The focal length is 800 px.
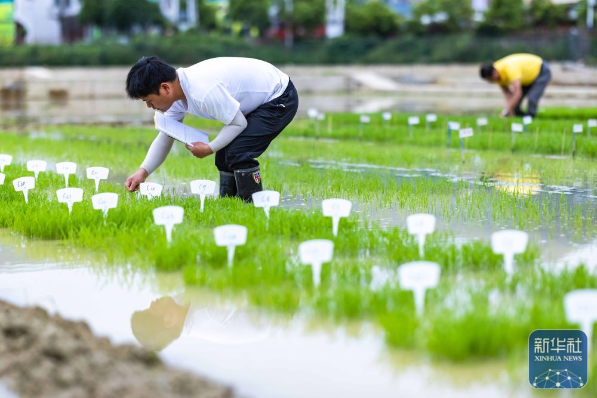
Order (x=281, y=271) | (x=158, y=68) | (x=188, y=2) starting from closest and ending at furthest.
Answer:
1. (x=281, y=271)
2. (x=158, y=68)
3. (x=188, y=2)

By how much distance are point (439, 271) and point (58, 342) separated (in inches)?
56.6

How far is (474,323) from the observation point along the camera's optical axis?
8.26 feet

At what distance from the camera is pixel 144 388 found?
215 centimetres

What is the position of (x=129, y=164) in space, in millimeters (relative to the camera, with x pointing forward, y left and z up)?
(7879, 1653, 334)

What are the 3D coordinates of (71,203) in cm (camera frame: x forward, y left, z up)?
(442, 125, -3)

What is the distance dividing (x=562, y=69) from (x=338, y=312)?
91.5ft

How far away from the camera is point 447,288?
3061 millimetres

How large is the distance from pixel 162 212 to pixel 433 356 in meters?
1.64

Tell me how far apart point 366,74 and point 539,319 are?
3058cm

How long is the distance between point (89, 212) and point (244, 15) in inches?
1560

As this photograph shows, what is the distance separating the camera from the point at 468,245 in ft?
12.1

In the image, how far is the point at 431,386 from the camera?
2.30m

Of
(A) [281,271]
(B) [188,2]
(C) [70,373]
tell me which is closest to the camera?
(C) [70,373]

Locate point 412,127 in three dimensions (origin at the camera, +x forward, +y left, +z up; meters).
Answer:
(11.04, -1.57, 0.98)

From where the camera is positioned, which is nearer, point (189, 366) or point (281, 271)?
point (189, 366)

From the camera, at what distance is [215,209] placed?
463 cm

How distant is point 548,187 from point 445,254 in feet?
8.96

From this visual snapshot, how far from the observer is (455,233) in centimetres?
431

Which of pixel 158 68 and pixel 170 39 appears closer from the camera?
pixel 158 68

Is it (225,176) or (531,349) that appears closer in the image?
(531,349)

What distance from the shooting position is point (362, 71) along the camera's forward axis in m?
33.6

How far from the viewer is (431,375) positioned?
2.37 metres
